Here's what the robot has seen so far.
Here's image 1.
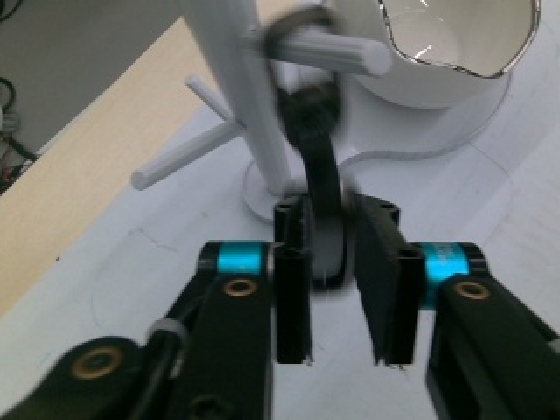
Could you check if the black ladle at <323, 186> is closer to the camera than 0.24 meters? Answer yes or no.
Yes
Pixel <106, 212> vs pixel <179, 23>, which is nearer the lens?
pixel <106, 212>
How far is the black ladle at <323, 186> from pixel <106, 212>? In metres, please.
0.24
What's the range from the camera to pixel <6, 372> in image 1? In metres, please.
0.28
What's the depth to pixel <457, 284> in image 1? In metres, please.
0.07
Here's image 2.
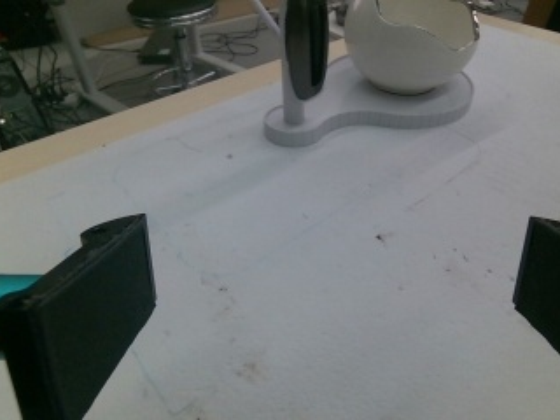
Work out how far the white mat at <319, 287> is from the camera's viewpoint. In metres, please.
0.24
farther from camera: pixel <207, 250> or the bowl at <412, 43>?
bowl at <412, 43>
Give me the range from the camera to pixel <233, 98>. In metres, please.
0.43
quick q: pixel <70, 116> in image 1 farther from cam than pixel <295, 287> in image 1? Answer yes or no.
Yes
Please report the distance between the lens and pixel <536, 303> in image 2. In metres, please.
0.09
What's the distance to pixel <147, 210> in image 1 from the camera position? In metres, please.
0.30
